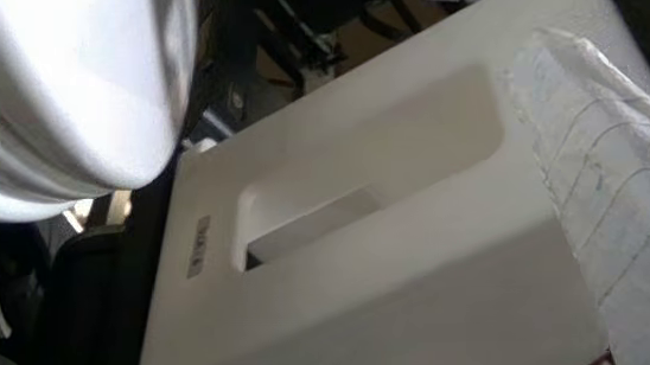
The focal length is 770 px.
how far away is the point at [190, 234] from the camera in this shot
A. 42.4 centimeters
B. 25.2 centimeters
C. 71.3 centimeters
A.
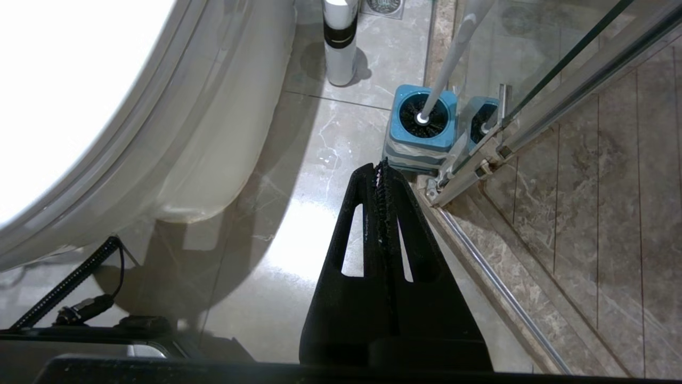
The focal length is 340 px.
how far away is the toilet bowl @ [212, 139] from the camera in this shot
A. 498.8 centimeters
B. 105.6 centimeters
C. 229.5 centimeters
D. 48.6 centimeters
D.
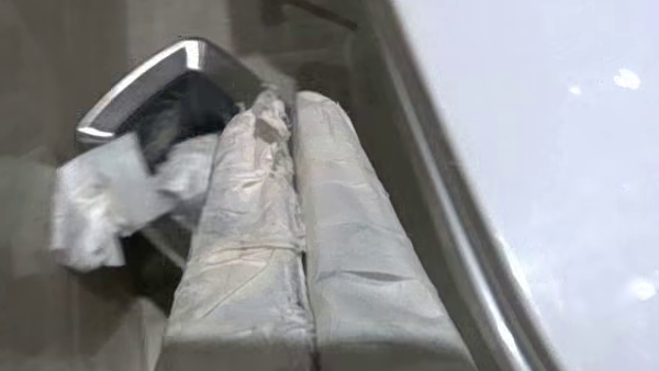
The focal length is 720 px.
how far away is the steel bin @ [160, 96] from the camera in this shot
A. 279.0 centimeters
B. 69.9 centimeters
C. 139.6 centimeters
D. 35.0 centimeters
B.
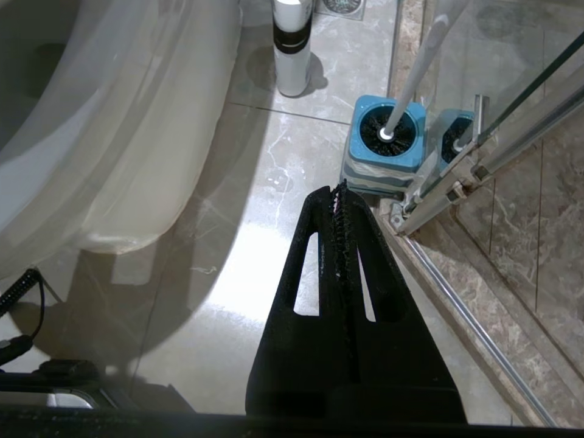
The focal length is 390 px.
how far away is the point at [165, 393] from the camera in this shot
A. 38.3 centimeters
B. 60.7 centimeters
B.
